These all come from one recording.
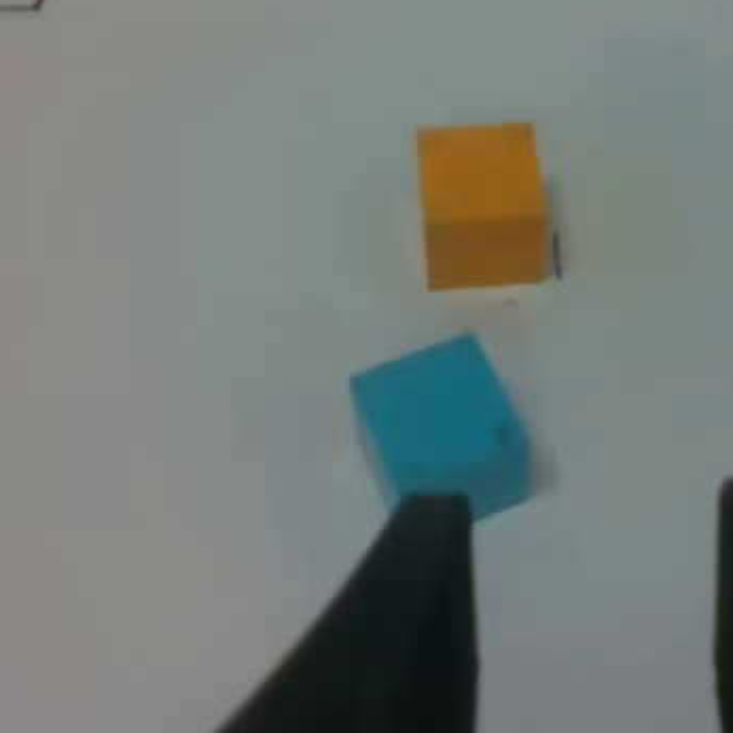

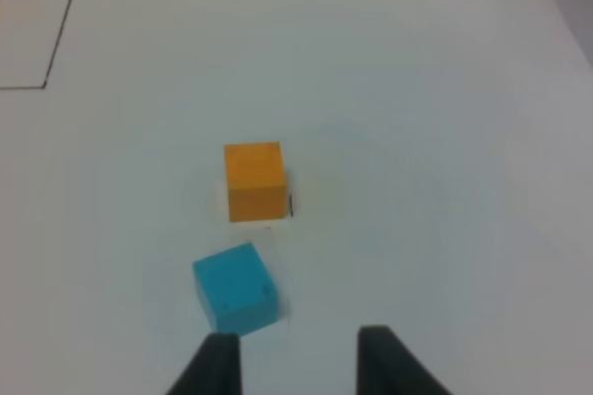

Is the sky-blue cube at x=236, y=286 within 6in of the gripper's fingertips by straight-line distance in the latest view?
No
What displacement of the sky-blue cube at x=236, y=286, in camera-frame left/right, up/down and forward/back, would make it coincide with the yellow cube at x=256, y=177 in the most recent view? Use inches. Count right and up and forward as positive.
0.4, 2.7, 2.0
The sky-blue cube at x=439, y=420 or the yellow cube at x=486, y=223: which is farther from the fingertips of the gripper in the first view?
yellow cube
